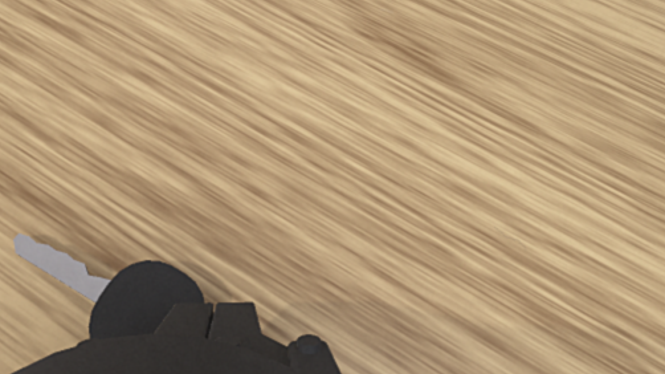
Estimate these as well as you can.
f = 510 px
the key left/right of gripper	Left.
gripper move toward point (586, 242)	0.11 m to the right / 0.01 m up / 0.03 m forward.
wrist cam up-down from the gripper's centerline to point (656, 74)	0.07 m up.
